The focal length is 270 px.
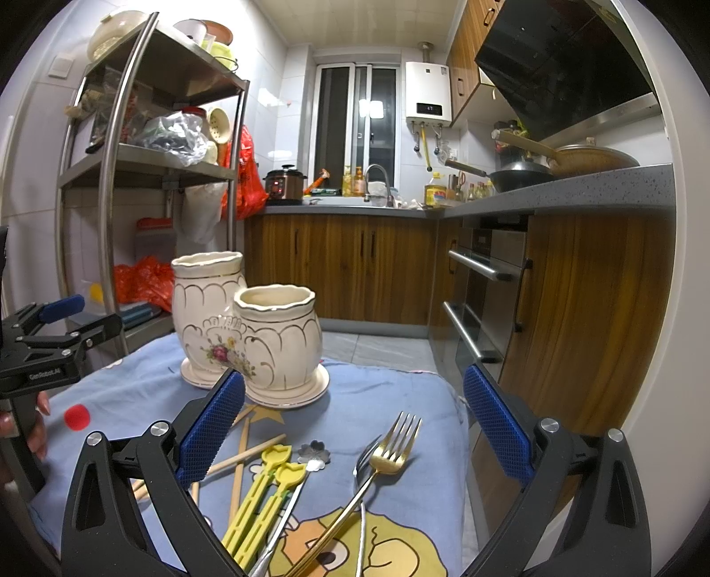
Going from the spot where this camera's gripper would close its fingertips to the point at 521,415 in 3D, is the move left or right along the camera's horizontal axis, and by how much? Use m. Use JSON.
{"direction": "right", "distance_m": 0.051}

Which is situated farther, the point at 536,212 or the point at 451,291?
the point at 451,291

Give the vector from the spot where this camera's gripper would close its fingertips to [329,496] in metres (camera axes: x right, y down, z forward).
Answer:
(-0.020, 0.113, 0.032)

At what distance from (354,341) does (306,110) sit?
6.158 ft

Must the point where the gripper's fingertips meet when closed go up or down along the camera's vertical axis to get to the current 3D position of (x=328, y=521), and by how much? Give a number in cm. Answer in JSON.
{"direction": "down", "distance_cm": 11.9}

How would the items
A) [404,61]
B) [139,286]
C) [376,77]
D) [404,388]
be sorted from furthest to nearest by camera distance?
[376,77] > [404,61] > [139,286] > [404,388]

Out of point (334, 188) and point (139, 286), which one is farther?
point (334, 188)

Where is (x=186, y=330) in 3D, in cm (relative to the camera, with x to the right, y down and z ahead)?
(-17.1, 3.7, 23.7)

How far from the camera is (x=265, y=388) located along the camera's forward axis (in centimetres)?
24.2

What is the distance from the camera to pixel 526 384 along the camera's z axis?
0.43m

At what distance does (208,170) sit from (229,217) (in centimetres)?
22.0

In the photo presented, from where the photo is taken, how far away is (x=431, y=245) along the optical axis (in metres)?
1.52

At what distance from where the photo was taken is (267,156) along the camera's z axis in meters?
1.82

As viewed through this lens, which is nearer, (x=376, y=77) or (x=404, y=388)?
(x=404, y=388)

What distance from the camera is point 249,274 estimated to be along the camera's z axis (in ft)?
5.62

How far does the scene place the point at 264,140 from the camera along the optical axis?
1708mm

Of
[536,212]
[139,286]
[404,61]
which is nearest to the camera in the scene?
[536,212]

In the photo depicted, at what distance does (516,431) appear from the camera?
2.52 inches

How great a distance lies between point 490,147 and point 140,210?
2.08 metres

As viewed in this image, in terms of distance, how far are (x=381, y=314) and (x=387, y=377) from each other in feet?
4.43

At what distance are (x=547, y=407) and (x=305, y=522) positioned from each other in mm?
399

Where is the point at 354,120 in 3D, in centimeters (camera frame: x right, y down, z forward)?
(-1.4, -148.0, 200.7)

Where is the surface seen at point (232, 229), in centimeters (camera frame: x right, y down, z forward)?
(-44.5, -23.4, 89.9)

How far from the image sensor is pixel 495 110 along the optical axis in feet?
4.17

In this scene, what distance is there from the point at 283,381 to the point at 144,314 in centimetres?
55.5

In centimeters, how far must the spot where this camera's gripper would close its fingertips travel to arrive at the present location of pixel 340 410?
16.2

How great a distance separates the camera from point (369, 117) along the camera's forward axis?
6.511ft
